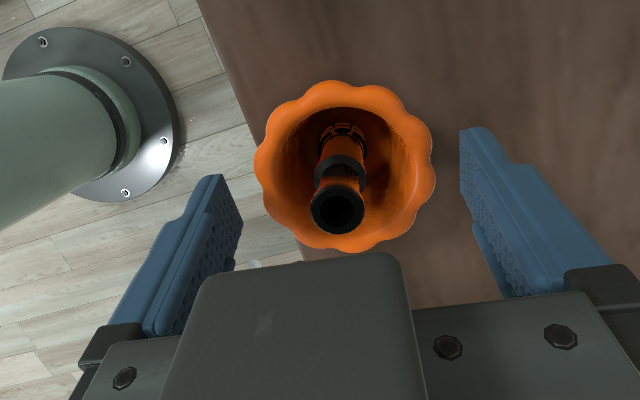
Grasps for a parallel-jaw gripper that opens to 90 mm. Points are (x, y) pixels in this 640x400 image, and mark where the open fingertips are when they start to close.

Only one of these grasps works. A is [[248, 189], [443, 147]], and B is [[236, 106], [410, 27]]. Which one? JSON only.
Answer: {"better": "A", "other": "slips"}

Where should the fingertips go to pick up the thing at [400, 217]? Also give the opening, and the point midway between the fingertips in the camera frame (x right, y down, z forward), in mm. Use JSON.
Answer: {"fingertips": [[299, 80], [383, 252]], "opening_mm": 90, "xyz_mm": [11, -12, 172]}

